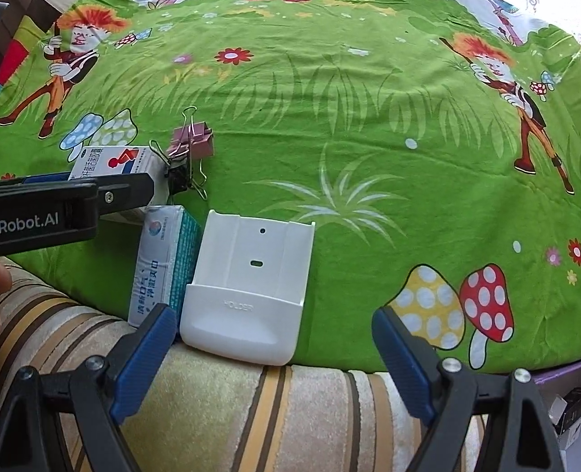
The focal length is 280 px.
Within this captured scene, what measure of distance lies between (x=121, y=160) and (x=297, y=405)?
0.17 metres

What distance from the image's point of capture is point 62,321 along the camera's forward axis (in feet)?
0.39

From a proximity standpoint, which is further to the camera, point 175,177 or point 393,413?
point 175,177

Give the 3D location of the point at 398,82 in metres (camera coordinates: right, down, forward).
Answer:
(0.103, -0.142, 0.216)

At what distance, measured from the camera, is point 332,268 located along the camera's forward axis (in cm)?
16.4

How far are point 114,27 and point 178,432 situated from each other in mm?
508

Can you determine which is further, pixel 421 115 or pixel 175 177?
pixel 421 115

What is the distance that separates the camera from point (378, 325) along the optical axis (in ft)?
0.35

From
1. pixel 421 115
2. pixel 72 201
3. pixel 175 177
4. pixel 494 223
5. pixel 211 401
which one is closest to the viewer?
pixel 72 201

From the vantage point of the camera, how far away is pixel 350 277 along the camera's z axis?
16.2 centimetres

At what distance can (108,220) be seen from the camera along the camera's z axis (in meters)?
0.17

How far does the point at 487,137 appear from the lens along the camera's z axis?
7.80 inches

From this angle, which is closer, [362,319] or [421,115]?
[362,319]

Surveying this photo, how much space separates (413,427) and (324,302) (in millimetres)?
88

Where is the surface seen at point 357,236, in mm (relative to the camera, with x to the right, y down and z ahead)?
(42, 0, 170)

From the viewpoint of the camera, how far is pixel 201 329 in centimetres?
13.0

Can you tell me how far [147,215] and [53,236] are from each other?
0.08 meters

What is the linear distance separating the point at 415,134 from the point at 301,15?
0.22m

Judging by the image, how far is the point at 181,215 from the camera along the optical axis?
0.14m

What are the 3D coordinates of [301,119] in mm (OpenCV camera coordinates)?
(10, -90, 200)

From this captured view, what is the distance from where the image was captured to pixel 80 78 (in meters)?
0.24

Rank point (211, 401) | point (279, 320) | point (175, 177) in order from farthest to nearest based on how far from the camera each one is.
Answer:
point (175, 177) → point (279, 320) → point (211, 401)

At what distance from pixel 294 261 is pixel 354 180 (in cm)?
7.2
